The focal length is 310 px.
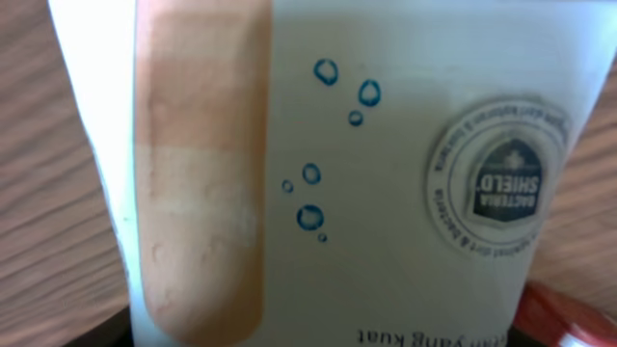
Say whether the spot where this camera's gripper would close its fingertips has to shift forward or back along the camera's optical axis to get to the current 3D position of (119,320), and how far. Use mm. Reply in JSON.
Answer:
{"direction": "back", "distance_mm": 32}

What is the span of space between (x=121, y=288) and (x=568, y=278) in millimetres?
211

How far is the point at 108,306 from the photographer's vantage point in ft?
0.50

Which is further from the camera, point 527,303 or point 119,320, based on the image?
point 527,303

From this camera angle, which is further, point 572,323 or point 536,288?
point 536,288

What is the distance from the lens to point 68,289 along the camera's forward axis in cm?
14.9

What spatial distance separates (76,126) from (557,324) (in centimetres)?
21.0

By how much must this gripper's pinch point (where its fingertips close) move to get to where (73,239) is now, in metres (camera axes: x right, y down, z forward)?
(-0.107, -0.004, 0.049)

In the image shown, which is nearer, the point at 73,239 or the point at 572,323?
the point at 572,323

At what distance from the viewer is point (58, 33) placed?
0.404 ft

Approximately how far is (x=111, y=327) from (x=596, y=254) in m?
0.19

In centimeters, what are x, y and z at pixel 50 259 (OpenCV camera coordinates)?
(-12.0, 4.1, 14.6)

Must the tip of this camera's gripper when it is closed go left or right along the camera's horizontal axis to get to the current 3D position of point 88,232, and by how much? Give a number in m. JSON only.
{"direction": "left", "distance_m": 0.100}

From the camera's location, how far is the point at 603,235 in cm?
14.0

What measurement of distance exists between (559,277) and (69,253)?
0.23 metres

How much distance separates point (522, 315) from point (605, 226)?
5.5 cm

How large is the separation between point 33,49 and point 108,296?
11.3 cm

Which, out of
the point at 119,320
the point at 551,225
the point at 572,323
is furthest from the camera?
the point at 551,225

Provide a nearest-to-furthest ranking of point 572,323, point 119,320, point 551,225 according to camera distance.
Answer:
point 119,320 → point 572,323 → point 551,225

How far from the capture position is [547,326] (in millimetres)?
124

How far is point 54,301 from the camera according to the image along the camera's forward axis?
151 millimetres

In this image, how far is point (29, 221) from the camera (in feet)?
0.46

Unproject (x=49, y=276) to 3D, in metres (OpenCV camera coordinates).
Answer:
(-0.122, 0.050, 0.148)

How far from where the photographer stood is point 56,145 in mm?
133

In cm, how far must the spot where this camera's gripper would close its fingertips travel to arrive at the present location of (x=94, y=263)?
11.2

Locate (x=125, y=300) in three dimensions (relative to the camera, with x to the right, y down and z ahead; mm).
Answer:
(-87, 62, 151)

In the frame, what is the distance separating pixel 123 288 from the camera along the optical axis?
0.490 feet
